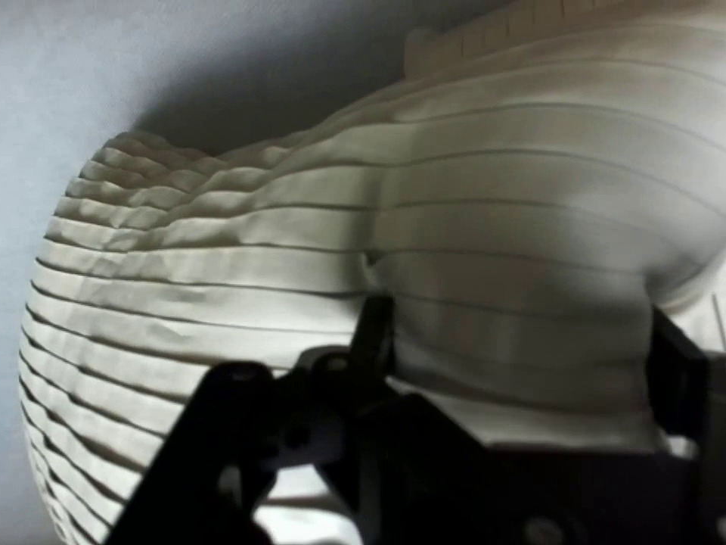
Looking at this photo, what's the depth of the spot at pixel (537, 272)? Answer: 0.138 m
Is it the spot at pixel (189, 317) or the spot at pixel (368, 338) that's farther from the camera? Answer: the spot at pixel (189, 317)
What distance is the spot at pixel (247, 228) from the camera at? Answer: 0.188 m
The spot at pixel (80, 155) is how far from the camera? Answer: 0.459 m
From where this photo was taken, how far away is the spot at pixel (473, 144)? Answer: 0.153 m
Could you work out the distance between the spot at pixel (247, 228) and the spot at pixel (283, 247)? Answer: 0.019 m
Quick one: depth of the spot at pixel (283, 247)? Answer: 0.176 m
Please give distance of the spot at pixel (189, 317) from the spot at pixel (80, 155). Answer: 0.331 m
